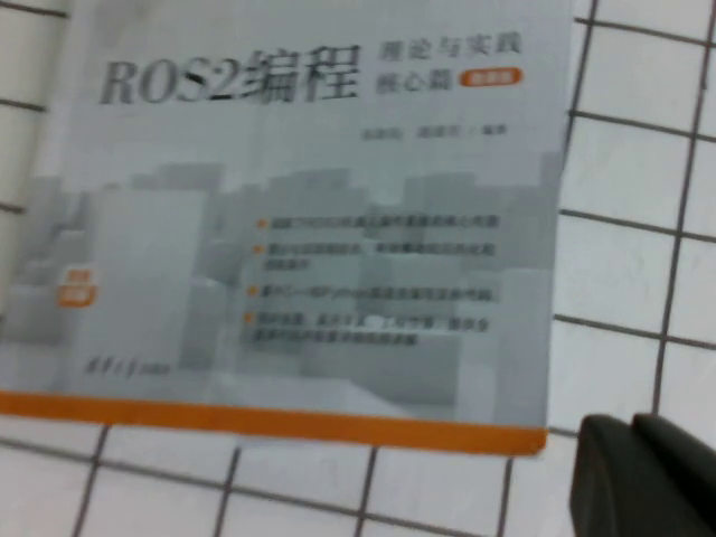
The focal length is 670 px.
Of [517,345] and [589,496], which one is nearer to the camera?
[589,496]

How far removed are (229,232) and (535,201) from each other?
0.360 feet

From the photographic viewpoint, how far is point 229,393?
23.2 centimetres

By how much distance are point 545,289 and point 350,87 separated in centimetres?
10.4

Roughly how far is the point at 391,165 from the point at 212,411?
109 mm

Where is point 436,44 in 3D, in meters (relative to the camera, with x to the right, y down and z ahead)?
(0.032, -0.092, 0.257)

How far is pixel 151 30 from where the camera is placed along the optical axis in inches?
10.30

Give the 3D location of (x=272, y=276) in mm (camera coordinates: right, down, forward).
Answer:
(-29, -3, 240)

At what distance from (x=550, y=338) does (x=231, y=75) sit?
0.514ft

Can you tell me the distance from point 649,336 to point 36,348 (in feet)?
0.73

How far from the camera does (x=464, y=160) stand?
9.65 inches

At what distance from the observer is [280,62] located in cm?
25.7

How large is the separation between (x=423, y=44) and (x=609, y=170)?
88 mm

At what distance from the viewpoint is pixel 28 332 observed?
0.781 ft

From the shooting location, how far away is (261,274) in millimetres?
240

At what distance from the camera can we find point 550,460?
244 mm

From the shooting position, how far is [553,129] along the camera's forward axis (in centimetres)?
24.4

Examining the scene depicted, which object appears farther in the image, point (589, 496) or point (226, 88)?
point (226, 88)

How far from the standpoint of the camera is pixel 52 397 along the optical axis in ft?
0.76

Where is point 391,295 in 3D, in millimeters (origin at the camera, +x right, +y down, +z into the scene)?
(14, 3, 237)
